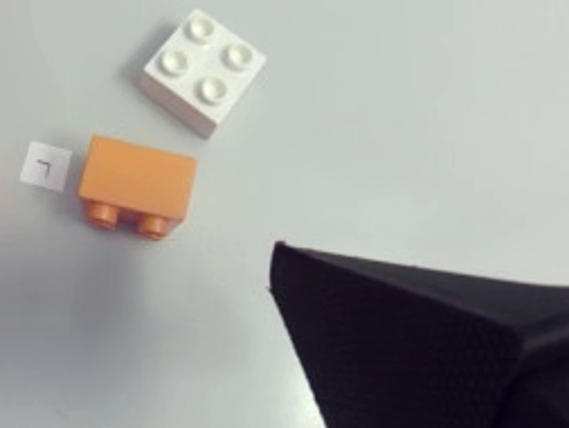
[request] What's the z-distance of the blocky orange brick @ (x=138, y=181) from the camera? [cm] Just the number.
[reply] 14.1
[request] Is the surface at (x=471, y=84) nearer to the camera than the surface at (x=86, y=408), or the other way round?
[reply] surface at (x=86, y=408)
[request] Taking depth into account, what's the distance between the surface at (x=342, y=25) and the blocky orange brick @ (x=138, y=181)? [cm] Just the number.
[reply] 11.8
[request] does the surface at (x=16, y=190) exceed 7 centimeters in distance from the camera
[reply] Yes.
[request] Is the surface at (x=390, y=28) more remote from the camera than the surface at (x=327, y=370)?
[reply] Yes.
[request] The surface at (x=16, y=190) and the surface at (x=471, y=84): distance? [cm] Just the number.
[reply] 20.0
